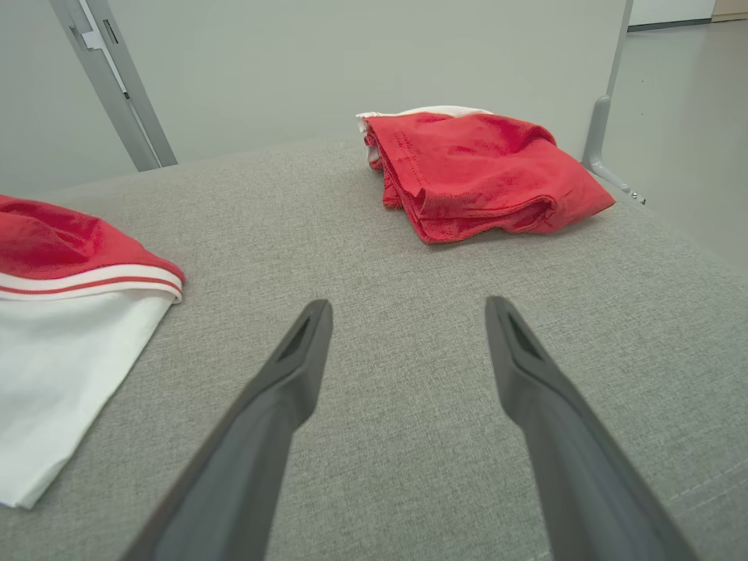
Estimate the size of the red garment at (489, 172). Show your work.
Physical size: about 14.6 cm
Edge pixels: (384, 180), (582, 166)
Size in the image = sqrt((582 - 384)^2 + (180 - 166)^2) = 198 px
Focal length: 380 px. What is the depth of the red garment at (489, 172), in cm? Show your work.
Depth = focal length * physical size / size in the image = 380 * 14.6 / 198 = 28.0 cm
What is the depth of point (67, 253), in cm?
21.8
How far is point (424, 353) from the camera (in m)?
0.206
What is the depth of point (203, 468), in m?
0.060
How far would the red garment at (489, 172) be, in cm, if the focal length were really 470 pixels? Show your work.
Depth = focal length * physical size / size in the image = 470 * 14.6 / 198 = 34.7 cm
